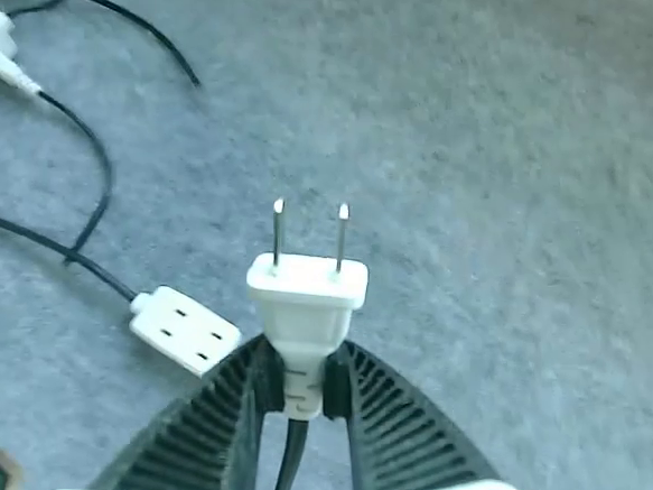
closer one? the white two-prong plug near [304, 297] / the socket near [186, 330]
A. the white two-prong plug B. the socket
A. the white two-prong plug

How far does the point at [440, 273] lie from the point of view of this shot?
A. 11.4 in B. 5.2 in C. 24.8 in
A. 11.4 in

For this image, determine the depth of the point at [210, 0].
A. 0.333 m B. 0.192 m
A. 0.333 m

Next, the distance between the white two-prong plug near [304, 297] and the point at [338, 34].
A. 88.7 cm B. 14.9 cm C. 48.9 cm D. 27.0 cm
D. 27.0 cm

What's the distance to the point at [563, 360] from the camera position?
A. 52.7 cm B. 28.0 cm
B. 28.0 cm

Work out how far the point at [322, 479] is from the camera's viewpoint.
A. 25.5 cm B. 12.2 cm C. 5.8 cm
A. 25.5 cm

